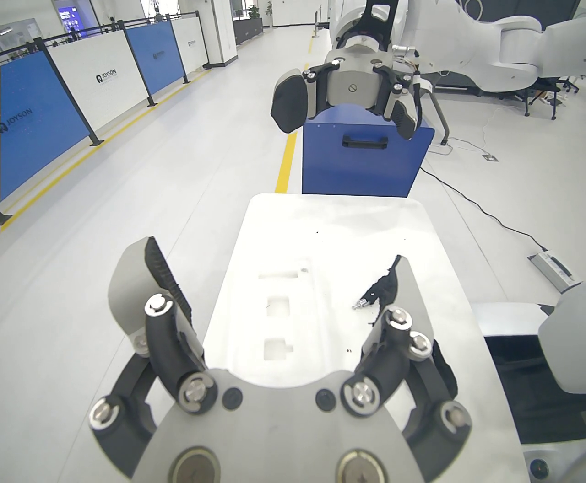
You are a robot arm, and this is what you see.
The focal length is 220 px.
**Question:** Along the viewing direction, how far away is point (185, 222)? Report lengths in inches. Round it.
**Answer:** About 64 inches.

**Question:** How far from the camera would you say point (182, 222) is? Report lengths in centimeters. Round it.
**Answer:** About 163 centimeters.

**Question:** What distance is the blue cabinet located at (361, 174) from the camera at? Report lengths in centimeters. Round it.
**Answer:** About 78 centimeters.

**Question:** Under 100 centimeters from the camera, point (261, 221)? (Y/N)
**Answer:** Y.

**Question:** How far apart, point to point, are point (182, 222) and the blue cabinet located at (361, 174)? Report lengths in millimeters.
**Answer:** About 1327 millimeters.

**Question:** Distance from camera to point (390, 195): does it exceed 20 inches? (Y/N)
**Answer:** Y.

